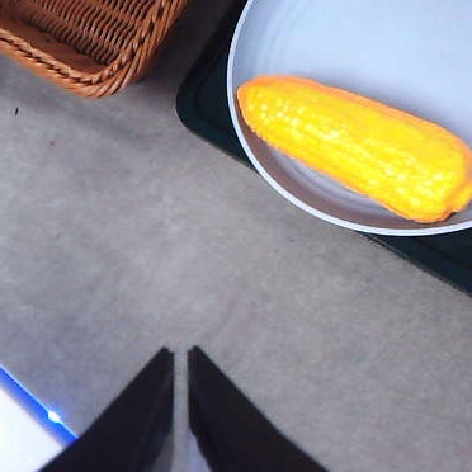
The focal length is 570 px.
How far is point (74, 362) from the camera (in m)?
0.372
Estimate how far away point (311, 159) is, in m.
0.311
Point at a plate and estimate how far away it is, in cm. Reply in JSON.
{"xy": [442, 22], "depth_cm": 32.8}
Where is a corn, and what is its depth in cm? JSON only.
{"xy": [386, 152], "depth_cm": 28.4}
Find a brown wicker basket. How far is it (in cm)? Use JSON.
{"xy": [81, 0], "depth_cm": 42.1}
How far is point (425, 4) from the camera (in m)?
0.333
